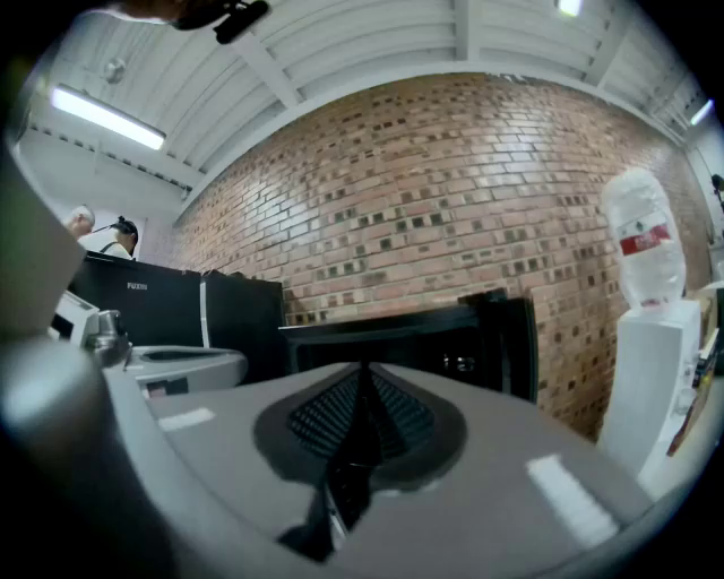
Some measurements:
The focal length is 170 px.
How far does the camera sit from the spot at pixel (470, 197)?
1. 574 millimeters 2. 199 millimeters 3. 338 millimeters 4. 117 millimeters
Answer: 1.
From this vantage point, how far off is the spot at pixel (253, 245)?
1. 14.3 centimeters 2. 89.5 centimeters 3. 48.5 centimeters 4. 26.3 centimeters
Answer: 2.
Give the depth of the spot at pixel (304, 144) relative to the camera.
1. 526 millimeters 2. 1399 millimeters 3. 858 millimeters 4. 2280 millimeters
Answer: 3.
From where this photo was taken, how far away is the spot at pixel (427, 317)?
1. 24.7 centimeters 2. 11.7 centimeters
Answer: 1.
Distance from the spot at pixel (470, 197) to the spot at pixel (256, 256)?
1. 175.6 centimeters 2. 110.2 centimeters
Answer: 2.
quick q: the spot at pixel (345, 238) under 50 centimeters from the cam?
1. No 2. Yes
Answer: 1.
